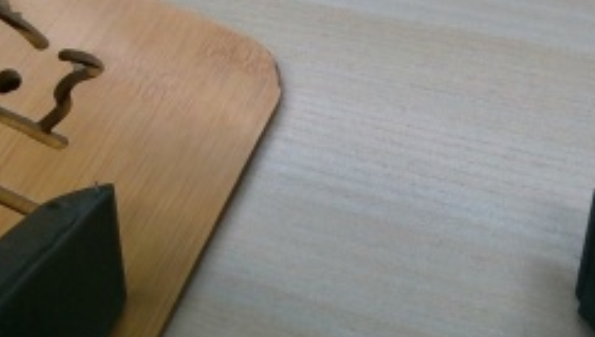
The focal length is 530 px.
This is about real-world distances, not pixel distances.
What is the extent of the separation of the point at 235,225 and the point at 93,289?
0.04 metres

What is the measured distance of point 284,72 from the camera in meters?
0.13

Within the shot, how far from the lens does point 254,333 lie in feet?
0.33

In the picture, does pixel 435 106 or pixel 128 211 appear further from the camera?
pixel 435 106

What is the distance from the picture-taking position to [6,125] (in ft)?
0.33

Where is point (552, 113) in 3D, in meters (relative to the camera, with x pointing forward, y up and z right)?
(0.120, 0.012, 0.058)

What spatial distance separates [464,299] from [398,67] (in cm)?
5.8

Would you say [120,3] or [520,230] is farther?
[120,3]

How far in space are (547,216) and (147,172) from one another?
0.08 meters

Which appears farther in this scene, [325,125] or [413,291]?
[325,125]

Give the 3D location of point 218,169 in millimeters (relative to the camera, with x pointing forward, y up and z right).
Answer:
(116, 0, -17)

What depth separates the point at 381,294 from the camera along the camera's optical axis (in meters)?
0.10

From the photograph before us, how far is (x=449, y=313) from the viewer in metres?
0.10

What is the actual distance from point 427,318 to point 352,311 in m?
0.01

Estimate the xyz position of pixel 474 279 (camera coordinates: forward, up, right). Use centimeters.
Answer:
(10.3, -2.2, 3.5)

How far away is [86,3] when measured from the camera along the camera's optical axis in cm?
12.6

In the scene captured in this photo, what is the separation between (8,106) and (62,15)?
1.20 inches

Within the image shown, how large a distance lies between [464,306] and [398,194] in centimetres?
2.6

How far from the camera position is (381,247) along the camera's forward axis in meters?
0.11

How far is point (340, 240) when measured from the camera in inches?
4.29

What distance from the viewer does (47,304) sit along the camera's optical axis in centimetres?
6.4
